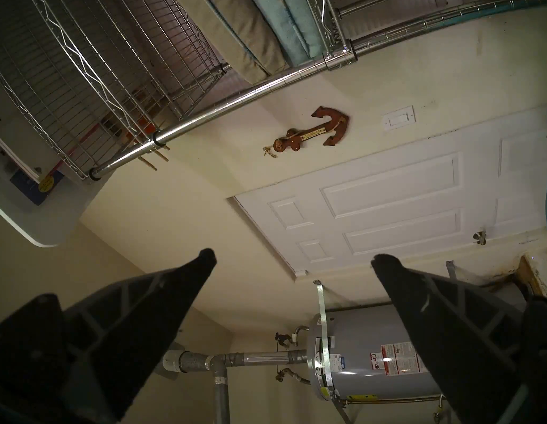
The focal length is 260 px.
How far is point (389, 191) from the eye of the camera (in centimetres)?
115.8

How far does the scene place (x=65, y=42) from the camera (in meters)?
0.352

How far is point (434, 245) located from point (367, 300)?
27.67 inches

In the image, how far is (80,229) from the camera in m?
1.677

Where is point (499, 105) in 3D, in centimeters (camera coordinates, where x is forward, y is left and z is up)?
(75.6, -81.2, 37.8)

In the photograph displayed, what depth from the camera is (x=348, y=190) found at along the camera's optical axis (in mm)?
1190

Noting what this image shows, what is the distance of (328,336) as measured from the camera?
5.538ft

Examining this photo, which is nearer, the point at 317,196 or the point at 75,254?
the point at 317,196

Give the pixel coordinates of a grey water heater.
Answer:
(370, 352)

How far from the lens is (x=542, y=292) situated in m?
1.086

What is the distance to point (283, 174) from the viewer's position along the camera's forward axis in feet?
3.741

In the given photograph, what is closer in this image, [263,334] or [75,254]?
[75,254]

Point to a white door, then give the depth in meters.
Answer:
(396, 201), 1.195 meters

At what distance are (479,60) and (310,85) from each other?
0.565 meters

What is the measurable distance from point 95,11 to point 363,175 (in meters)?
1.082

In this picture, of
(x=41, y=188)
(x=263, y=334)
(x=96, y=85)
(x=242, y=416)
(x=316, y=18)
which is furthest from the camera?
(x=263, y=334)

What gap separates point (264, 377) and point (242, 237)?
5.237 ft

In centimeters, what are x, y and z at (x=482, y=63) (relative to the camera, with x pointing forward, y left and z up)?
(67.2, -67.4, 48.0)

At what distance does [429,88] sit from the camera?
772 millimetres
